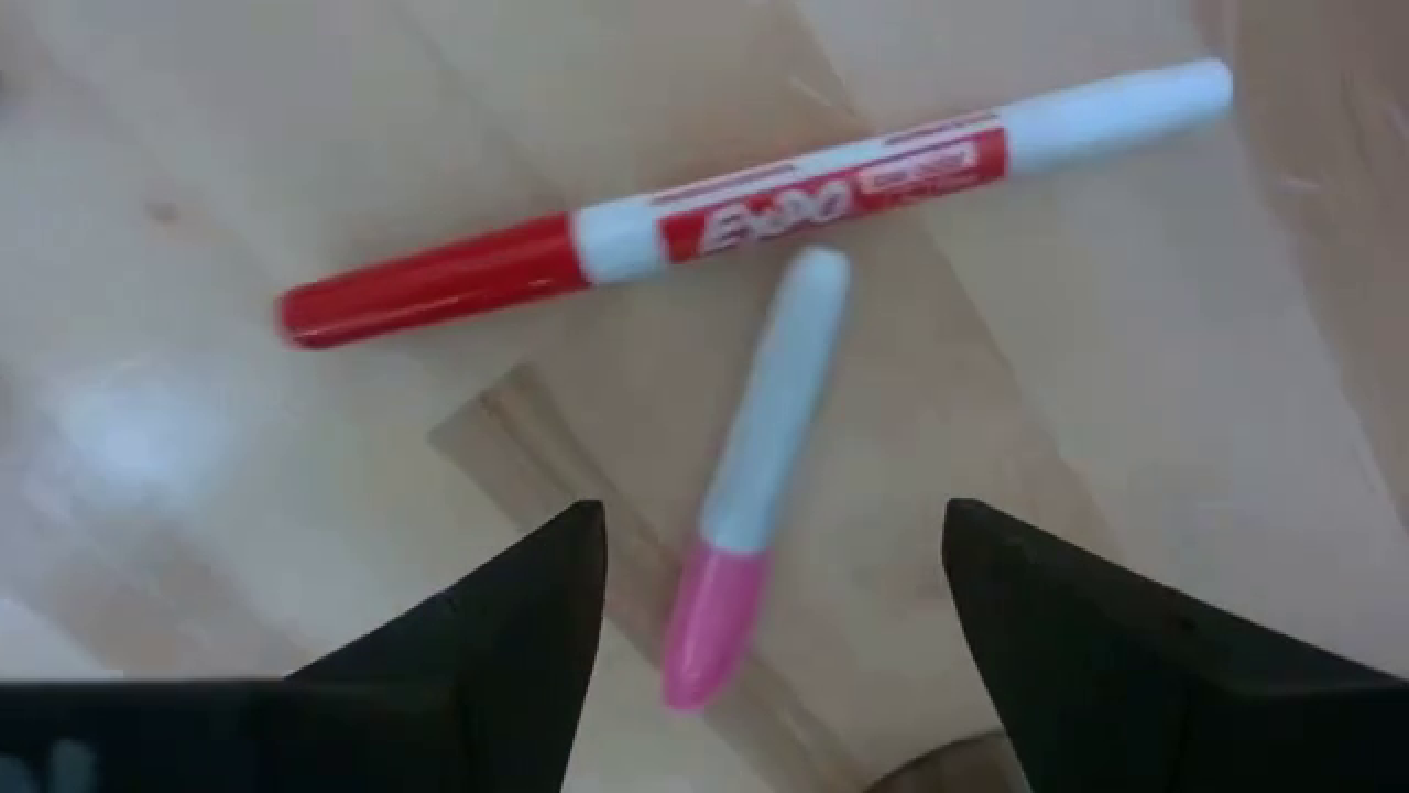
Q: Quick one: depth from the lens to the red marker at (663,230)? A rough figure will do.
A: 10 centimetres
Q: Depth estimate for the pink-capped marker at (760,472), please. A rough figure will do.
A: 12 centimetres
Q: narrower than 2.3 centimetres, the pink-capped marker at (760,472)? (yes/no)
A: Yes
